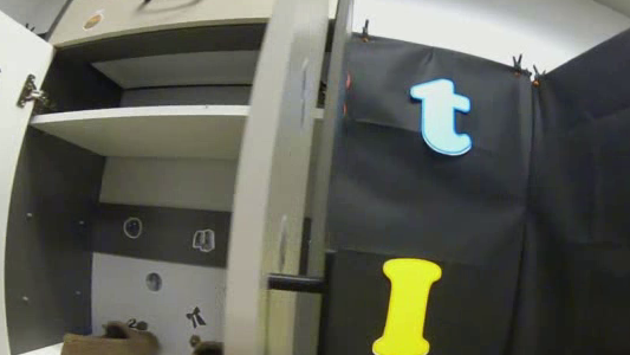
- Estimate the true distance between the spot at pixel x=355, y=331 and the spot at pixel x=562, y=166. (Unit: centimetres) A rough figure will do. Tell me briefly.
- The distance is about 79 cm.
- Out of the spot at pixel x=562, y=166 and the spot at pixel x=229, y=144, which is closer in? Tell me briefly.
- The spot at pixel x=229, y=144 is closer to the camera.
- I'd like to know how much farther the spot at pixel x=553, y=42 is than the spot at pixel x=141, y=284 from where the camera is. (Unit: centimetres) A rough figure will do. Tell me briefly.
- Roughly 67 cm.
